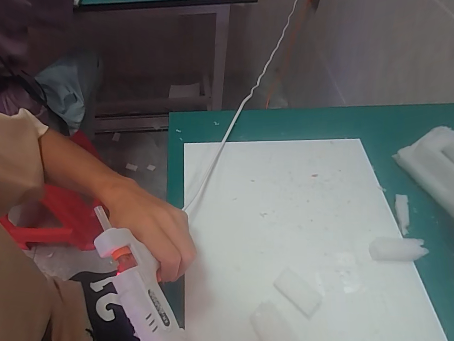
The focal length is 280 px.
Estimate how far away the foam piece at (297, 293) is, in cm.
34.7
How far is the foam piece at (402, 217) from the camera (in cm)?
40.9
